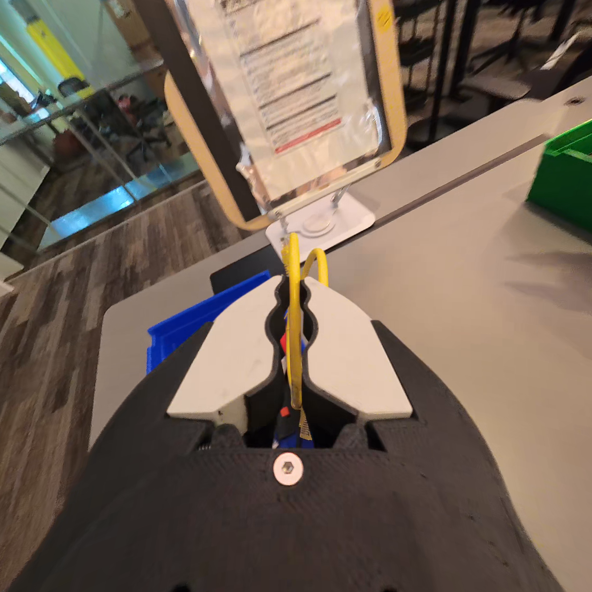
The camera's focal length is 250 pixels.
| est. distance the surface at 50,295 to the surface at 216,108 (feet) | 9 |
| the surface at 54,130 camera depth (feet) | 16 |
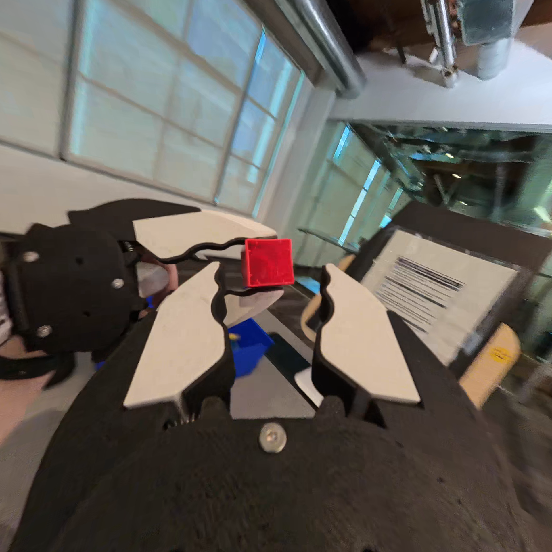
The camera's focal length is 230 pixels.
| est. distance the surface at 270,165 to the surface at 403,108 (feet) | 6 |
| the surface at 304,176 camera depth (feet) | 11 |
